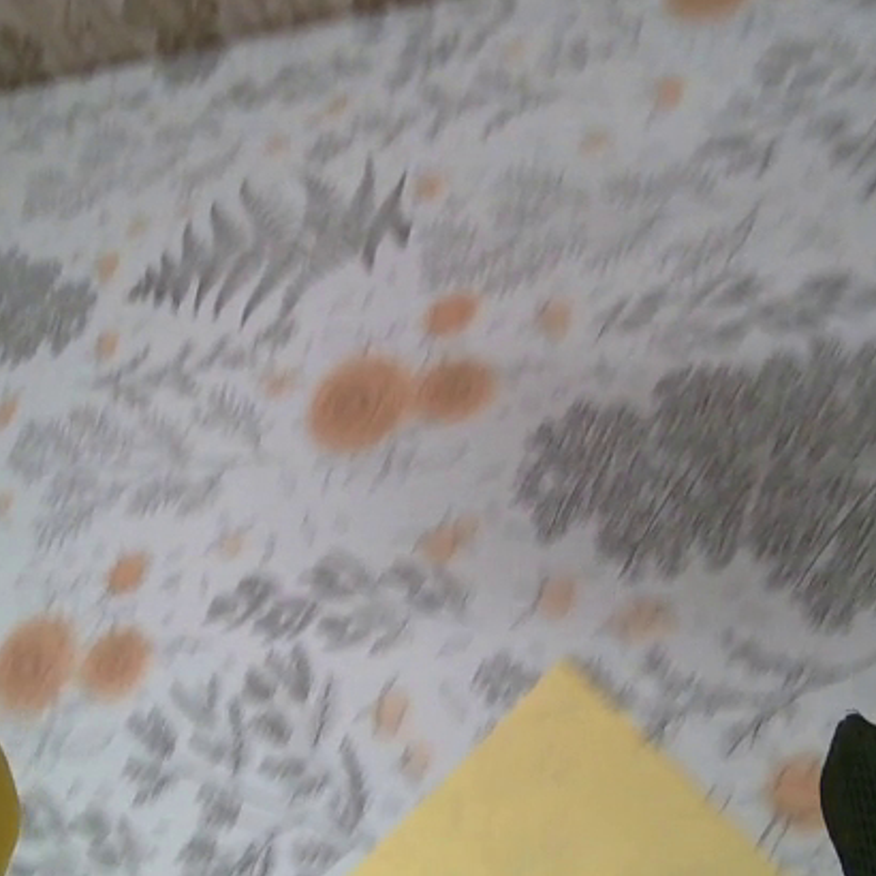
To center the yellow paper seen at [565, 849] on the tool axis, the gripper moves 4.4 cm right and 14.1 cm down.
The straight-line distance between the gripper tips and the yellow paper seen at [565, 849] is 18.1 cm.
